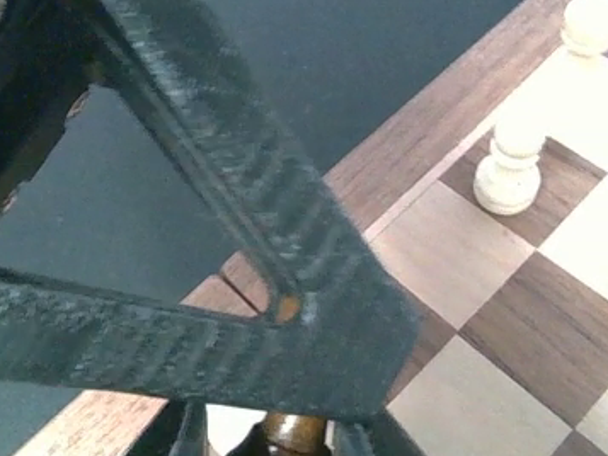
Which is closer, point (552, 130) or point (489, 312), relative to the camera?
point (489, 312)

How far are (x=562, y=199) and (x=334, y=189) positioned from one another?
5.8 cm

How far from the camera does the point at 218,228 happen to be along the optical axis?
20.9 centimetres

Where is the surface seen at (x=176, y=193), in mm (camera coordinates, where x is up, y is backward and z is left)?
(12, -217, 42)

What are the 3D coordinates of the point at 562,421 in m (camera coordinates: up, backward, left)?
(-0.041, -0.147, -0.054)

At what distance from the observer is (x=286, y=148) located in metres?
0.08

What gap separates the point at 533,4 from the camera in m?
0.21

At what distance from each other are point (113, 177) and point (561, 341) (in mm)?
147

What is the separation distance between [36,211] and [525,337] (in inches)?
6.22

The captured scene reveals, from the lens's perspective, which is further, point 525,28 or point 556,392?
point 525,28

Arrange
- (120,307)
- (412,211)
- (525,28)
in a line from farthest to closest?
(525,28)
(412,211)
(120,307)

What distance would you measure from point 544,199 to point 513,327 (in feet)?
0.12

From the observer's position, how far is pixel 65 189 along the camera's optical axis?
22.4cm

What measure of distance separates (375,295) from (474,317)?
0.09 meters

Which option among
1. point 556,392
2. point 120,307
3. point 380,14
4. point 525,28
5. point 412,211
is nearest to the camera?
point 120,307

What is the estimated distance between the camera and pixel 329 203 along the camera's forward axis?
0.08m

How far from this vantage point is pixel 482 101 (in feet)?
0.62

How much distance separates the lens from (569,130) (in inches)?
7.17

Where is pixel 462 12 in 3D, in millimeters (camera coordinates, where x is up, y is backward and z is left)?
(78, -242, -57)

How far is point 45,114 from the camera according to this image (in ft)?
0.32

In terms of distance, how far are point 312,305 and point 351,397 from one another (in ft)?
0.04

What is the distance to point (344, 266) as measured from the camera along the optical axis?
80mm
